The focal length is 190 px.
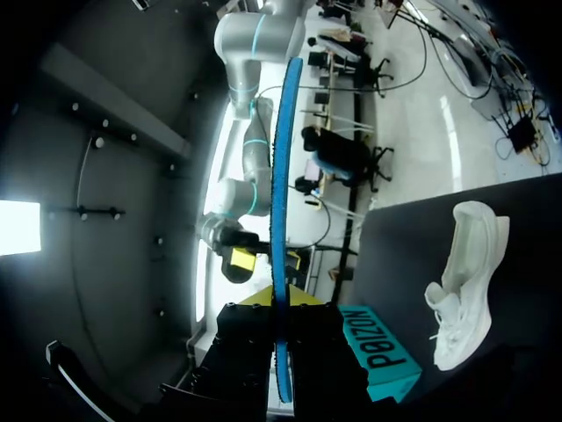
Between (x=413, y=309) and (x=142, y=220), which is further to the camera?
(x=142, y=220)

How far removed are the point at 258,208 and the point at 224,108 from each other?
328.4cm

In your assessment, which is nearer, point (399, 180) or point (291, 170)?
point (399, 180)

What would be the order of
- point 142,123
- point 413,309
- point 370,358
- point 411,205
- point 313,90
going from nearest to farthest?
point 370,358, point 413,309, point 411,205, point 142,123, point 313,90

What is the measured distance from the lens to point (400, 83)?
4.771 feet

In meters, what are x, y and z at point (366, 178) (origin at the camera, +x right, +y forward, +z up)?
(1.142, 2.272, 0.506)

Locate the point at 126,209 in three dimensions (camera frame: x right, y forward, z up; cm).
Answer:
(-209.4, 184.6, 8.2)

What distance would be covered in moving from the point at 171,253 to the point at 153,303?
1.018 m

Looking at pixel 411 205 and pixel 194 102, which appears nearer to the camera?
pixel 411 205

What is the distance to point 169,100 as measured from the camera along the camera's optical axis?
218.1 cm

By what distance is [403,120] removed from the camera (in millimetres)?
1556

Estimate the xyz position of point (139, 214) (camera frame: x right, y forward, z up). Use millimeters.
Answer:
(-2086, 2133, 12)

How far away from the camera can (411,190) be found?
1.451 m

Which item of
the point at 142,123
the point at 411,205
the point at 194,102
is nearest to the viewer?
the point at 411,205

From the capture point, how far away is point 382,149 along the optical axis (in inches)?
83.16

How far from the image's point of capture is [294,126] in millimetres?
3108

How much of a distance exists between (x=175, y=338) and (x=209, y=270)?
5.679ft

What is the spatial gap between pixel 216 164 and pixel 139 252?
1.864 meters

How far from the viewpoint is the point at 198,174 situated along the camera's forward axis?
295.5 cm

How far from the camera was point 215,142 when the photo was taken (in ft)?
9.184

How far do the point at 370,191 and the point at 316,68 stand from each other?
9.855 ft

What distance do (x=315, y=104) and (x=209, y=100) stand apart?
2.067m

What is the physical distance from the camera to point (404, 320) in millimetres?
362
